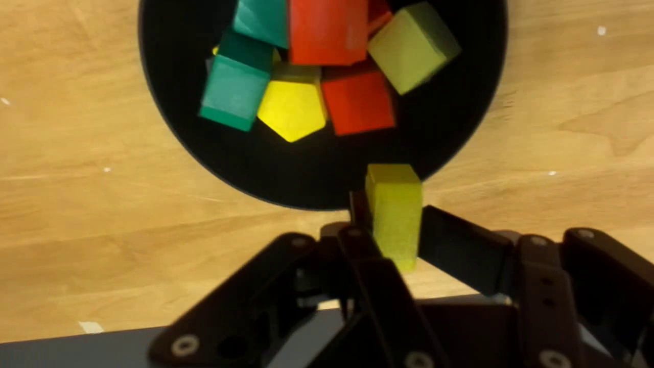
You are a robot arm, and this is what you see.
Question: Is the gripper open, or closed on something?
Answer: Closed on a block

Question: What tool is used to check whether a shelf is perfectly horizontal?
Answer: A spirit level

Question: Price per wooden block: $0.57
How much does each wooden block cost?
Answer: Each wooden block costs $0.57.

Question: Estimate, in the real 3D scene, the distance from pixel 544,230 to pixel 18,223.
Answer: 18.3 inches

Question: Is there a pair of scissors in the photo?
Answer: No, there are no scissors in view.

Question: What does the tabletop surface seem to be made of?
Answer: Light-coloured wood

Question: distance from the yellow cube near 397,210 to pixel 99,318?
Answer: 16.7 inches

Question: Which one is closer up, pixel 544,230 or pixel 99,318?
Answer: Pixel 544,230

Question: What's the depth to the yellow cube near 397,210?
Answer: 5.6 inches

